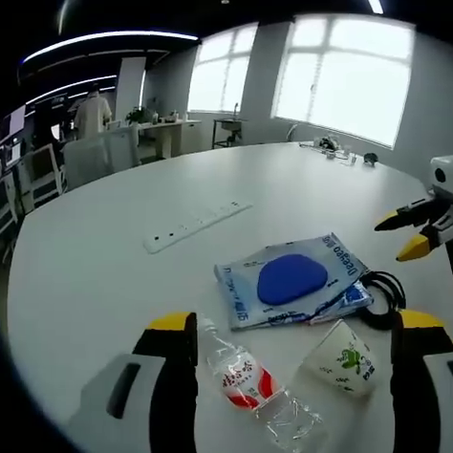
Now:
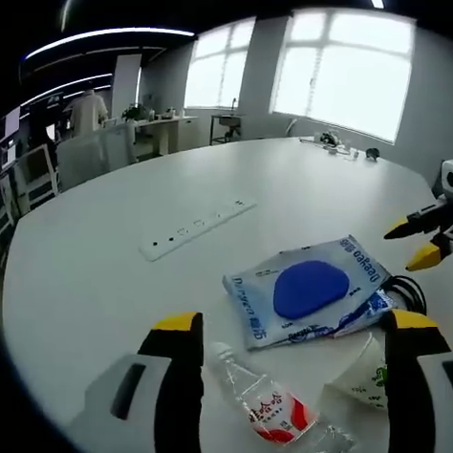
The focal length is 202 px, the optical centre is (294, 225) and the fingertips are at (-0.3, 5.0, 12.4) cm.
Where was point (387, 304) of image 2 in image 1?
[363, 295]
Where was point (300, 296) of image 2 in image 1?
[282, 285]
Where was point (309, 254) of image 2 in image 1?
[292, 249]
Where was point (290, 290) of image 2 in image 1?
[272, 279]
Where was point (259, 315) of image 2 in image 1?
[243, 300]
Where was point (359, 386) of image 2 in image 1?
[326, 366]
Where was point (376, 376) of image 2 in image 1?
[341, 357]
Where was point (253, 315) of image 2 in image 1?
[238, 300]
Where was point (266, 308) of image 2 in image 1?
[250, 294]
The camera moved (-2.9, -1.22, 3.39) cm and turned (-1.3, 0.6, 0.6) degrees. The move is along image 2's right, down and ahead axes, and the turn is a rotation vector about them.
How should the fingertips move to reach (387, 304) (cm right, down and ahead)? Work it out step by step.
Same point in image 1: (363, 295)
Lens distortion: too large to triangulate
Depth ≈ 24.6 cm
Right of the camera ≈ 13.0 cm
Down from the camera ≈ 11.0 cm
Offset = (right, down, depth) − fingertips = (13.0, 11.0, 24.6) − (-0.3, 5.0, 12.4) = (13.3, 6.0, 12.2) cm
Is that point where the fingertips would close? no
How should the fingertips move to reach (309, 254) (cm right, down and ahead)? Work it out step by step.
Same point in image 1: (292, 249)
Lens distortion: small
Without the rotation = (292, 249) rotated by (1.3, -0.6, -0.6) degrees = (290, 244)
Parallax in x = 290 − 309 = -19 px
Pixels from centre = 290 − 294 = -4 px
Depth = (focal length × move right − pixels from centre × move ahead) ÷ parallax = (202 × (-2.9) − (-4) × 3.39) ÷ (-19) = (-585.8 − (-13.56)) ÷ (-19) = -572.24 ÷ (-19) = 30.1 cm
Right of the camera = (x − centre x) × depth ÷ focal length = (309 − 294) × 30.1 ÷ 202 = 2.2 cm
Down from the camera = (y − centre y) × depth ÷ focal length = (254 − 225) × 30.1 ÷ 202 = 4.3 cm
Offset = (right, down, depth) − fingertips = (2.2, 4.3, 30.1) − (-0.3, 5.0, 12.4) = (2.5, -0.7, 17.7) cm
Is that point where the fingertips would close? no
